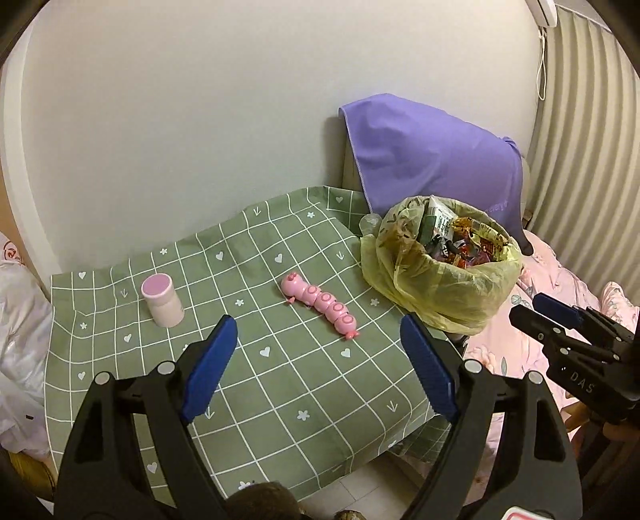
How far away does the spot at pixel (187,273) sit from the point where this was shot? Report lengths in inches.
14.9 inches
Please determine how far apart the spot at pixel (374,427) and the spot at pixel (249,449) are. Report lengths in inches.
5.6 inches
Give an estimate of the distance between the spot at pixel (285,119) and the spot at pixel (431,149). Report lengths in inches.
11.8 inches
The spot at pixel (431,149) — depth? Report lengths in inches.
17.3 inches
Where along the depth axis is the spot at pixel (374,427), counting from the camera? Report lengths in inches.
9.0 inches
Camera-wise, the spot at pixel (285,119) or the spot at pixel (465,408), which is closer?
The spot at pixel (465,408)
